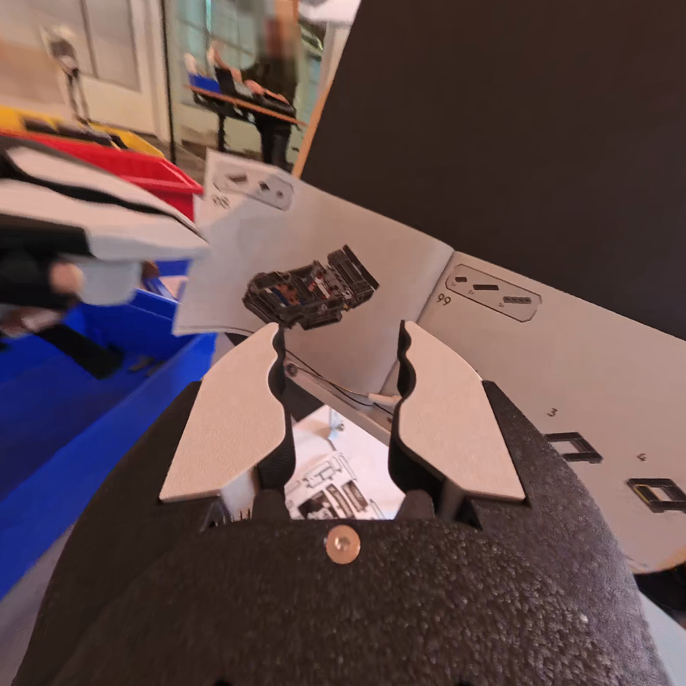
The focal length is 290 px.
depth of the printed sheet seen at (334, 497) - 30.5 cm
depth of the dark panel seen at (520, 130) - 16.5 cm
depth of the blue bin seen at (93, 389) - 35.0 cm
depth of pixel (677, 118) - 14.0 cm
